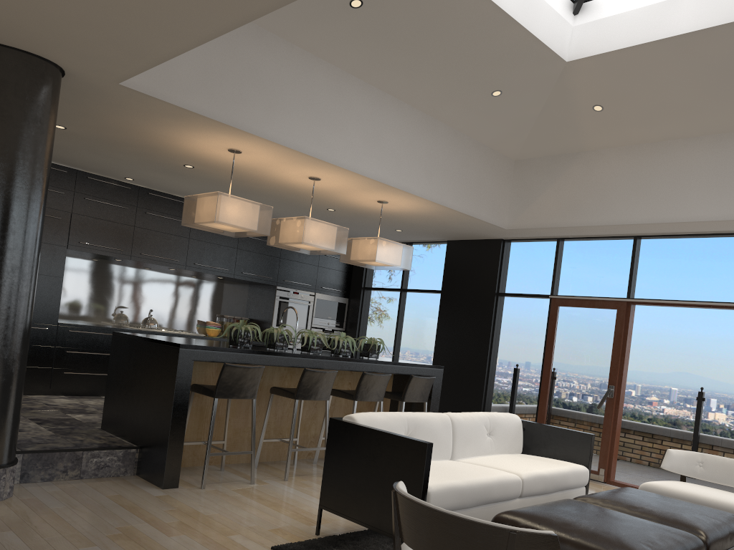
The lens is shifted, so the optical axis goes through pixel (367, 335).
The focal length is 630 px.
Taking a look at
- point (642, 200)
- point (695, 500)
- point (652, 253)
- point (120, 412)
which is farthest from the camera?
point (652, 253)

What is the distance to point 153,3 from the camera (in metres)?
3.01

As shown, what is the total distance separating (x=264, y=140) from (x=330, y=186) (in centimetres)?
140

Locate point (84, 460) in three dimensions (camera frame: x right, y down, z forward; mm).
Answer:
(-2062, 914, 4615)

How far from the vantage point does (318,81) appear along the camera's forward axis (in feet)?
17.4

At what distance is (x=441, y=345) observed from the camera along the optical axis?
8.62 meters

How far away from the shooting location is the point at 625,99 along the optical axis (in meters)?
5.85

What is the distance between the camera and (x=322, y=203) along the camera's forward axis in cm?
720

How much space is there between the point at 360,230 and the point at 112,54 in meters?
5.31

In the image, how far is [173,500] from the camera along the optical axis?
4.37 meters

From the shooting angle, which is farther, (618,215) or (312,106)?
(618,215)

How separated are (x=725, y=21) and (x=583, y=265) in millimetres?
3072

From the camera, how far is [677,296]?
6613 millimetres

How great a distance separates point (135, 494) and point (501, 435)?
9.02ft

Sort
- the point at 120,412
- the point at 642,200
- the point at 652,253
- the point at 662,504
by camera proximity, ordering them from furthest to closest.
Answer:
the point at 652,253
the point at 642,200
the point at 120,412
the point at 662,504

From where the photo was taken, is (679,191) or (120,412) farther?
(679,191)

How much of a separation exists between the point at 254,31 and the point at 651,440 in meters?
6.96

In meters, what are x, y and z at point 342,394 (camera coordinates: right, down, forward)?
(-0.23, 0.55, 5.97)

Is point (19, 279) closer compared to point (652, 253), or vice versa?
point (19, 279)

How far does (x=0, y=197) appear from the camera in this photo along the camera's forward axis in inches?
148

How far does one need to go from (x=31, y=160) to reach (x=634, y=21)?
4.69 m

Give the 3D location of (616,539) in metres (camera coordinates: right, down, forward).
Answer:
(1.18, 0.97, 2.99)

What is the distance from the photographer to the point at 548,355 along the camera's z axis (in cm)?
749
